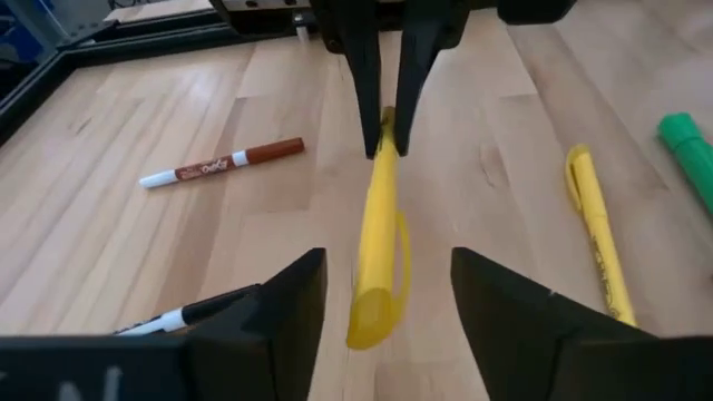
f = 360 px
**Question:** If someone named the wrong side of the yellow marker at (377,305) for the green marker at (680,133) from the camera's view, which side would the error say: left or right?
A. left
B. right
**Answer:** A. left

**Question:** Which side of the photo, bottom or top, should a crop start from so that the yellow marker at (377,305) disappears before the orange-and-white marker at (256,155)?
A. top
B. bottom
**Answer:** B. bottom

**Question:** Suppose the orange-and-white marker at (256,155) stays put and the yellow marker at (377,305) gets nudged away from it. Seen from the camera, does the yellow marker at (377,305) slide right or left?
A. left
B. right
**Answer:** B. right

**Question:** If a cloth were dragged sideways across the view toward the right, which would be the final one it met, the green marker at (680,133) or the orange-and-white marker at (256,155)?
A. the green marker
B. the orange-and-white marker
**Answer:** A. the green marker

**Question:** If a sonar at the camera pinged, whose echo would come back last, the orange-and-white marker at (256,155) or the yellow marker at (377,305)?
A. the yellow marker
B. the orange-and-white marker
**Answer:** B. the orange-and-white marker

